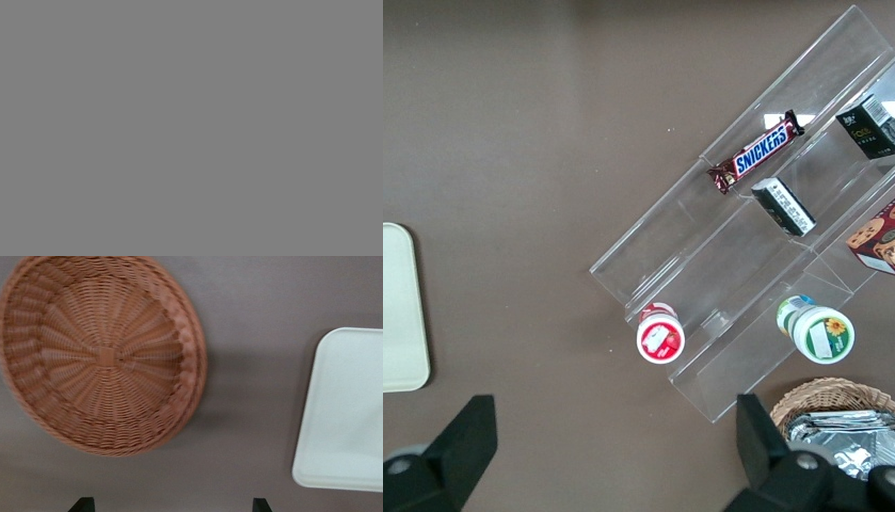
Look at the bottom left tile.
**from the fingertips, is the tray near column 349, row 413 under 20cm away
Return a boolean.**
False

